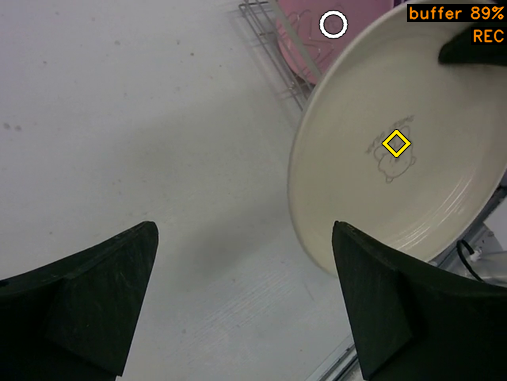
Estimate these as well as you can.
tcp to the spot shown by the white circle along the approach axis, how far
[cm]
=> 42.4 centimetres
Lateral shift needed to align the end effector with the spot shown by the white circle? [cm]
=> right: 12.6 centimetres
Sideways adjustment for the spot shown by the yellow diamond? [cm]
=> right: 10.8 centimetres
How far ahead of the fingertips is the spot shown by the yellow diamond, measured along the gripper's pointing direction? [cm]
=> 8.8 centimetres
